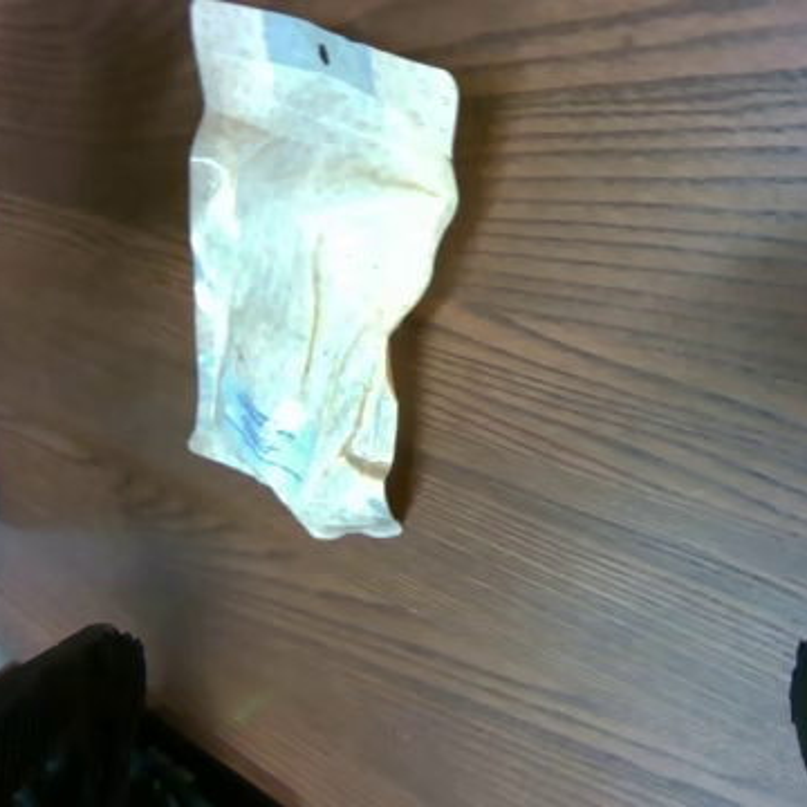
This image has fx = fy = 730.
Query: With 9 cm more along my pointing direction, would I still be short of the bag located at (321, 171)? Yes or no?
Result: Yes
Query: Would the gripper have to move left or right to meet the bag?
Result: Left, I think.
Query: In the image seen by the wrist camera, must the arm shift upward or downward to aim at the bag?
Result: It's up.
